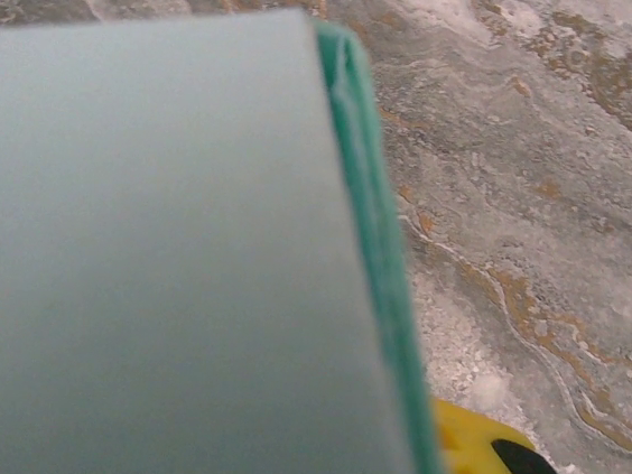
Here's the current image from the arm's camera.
- Estimate the distance from the camera to the spot at pixel column 615, row 59.
- 16.2 cm
- Say the depth of the spot at pixel column 573, row 304.
- 15.3 cm
- How far is the spot at pixel column 568, row 210 from where the picture was taken?
- 15.5 cm
